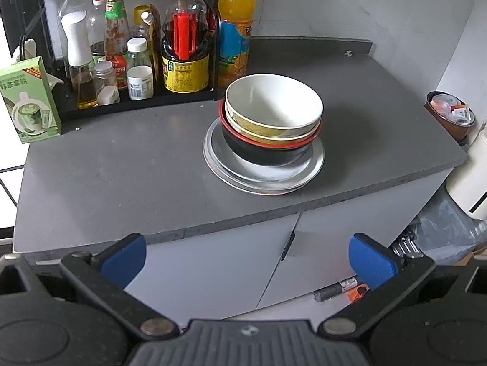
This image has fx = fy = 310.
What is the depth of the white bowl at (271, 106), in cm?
49.9
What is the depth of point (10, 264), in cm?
6.8
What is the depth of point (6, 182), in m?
0.869
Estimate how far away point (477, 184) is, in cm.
78.8
